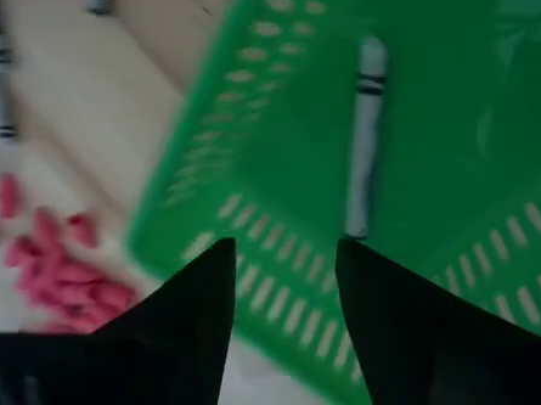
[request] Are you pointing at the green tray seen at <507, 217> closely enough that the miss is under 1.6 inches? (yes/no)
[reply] No.
